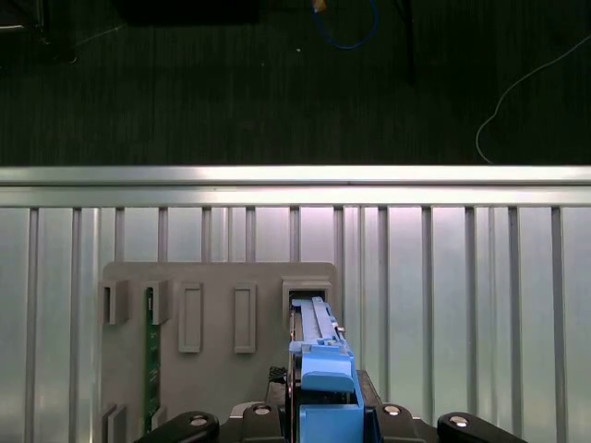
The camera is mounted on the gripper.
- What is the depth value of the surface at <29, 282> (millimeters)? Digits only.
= 327
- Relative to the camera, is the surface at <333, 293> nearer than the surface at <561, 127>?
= Yes.
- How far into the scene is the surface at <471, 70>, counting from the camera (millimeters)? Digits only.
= 1163
